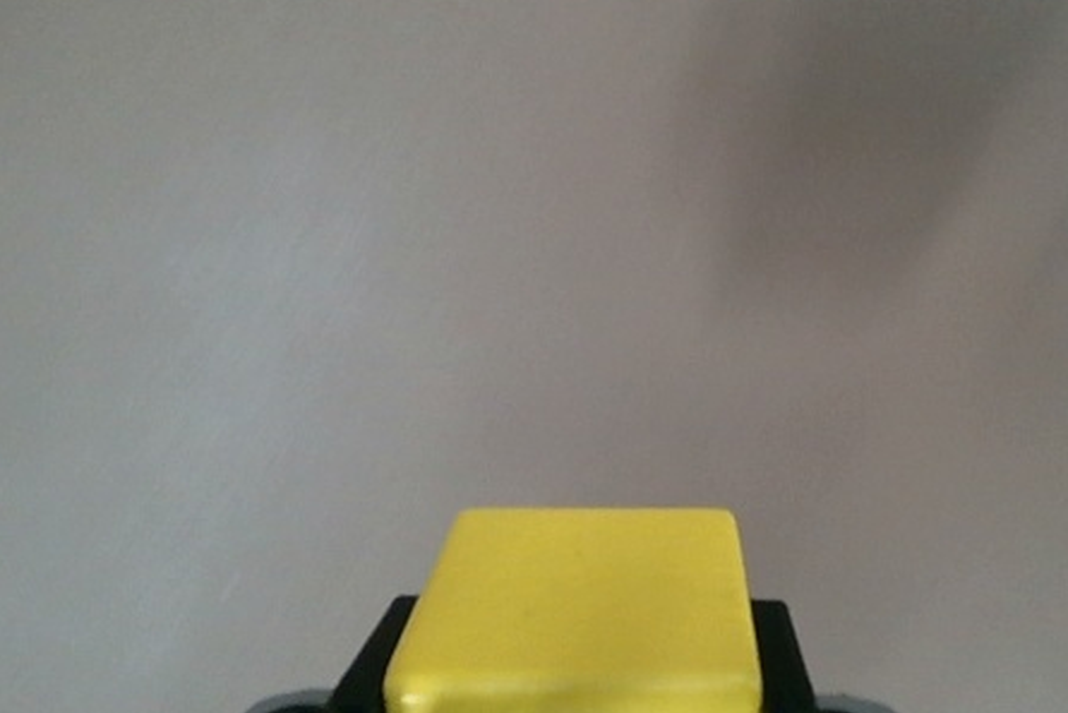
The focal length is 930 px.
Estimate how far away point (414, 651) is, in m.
0.132
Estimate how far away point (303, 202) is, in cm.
28.4
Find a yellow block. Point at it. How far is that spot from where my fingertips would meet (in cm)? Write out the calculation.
Where the fingertips would meet: pixel (595, 651), depth ≈ 16.4 cm
Yellow block: pixel (572, 687), depth ≈ 12.6 cm
Forward = object depth − fingertip depth = 12.6 − 16.4 = -3.8 cm
Right of the fingertips ≈ -0.1 cm
Down from the fingertips ≈ -0.9 cm
Straight-line distance = √(forward² + right² + down²) = √((-3.8)² + (-0.1)² + (-0.9)²) = 3.9 cm
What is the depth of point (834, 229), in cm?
29.5
